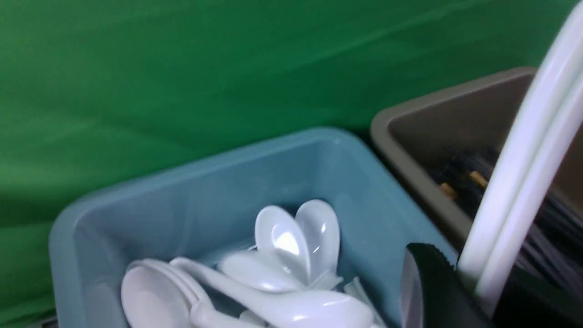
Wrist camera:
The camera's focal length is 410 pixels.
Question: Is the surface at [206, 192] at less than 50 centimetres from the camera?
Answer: Yes

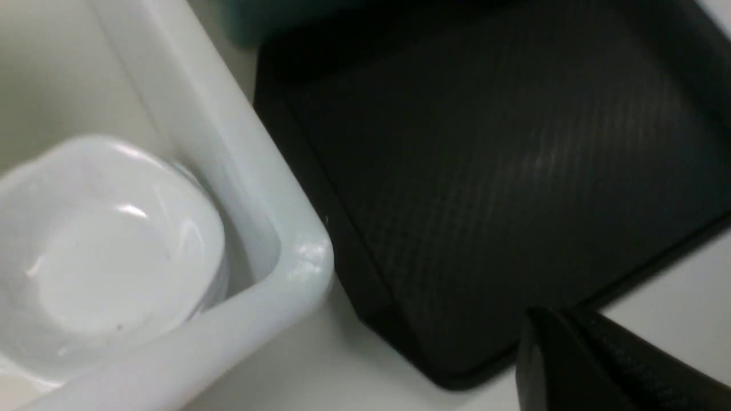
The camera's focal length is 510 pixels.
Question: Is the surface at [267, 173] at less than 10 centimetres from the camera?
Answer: No

